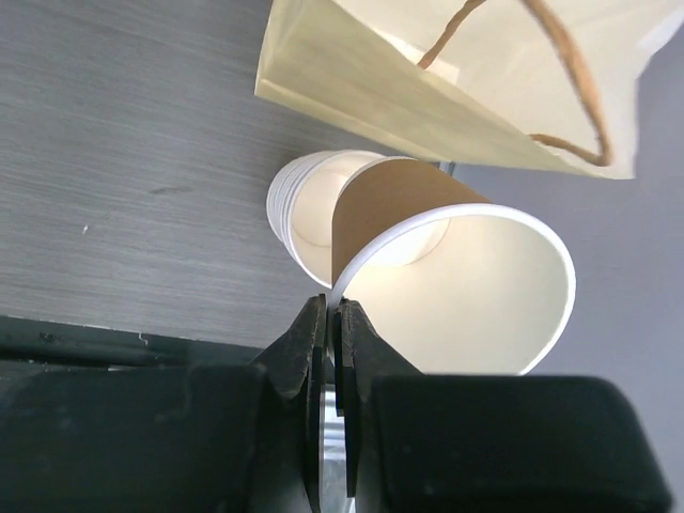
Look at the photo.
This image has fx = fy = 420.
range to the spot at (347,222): 16.1 centimetres
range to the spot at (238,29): 41.3 centimetres
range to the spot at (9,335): 40.4 centimetres
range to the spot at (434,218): 12.0 centimetres
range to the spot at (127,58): 38.9 centimetres
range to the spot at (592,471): 3.0 centimetres
